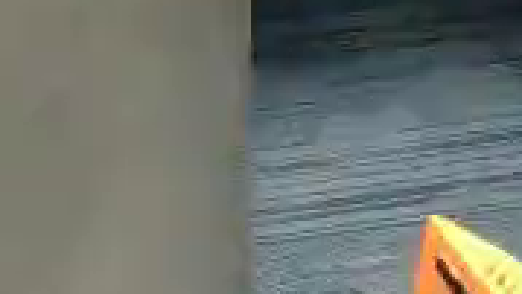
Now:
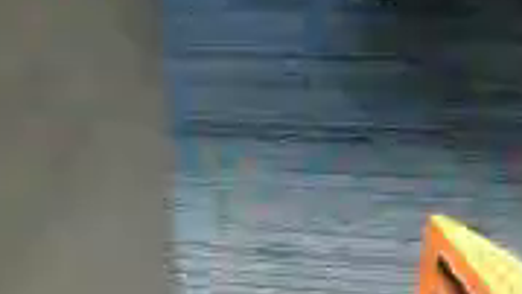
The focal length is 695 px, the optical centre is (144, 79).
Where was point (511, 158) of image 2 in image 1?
[328, 64]
